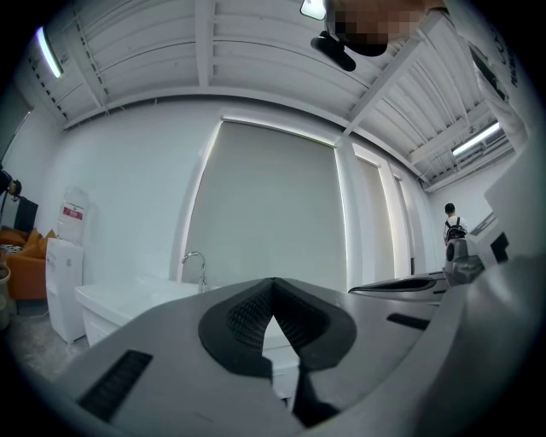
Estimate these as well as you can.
<question>In the actual world, the surface at (294, 183) is how far from the surface at (212, 140)? (in m)</question>
<answer>0.99 m</answer>
<question>what is distance of the surface at (318, 276) to the camera
(in m)</question>
<answer>1.10 m</answer>
<question>Identify whichever of the surface at (365, 195) and the surface at (372, 179) lies farther from the camera.</question>
<answer>the surface at (372, 179)</answer>
<question>Depth to the surface at (212, 140), please. (in m)</question>
<answer>1.19 m</answer>
<question>depth from camera for the surface at (370, 226)
(in m)</question>
<answer>1.21 m</answer>
<question>Does the surface at (319, 200) lie beyond 2 m of the camera? Return a boolean.</question>
<answer>false</answer>
<question>Say the depth of the surface at (294, 183). (in m)</question>
<answer>1.29 m</answer>
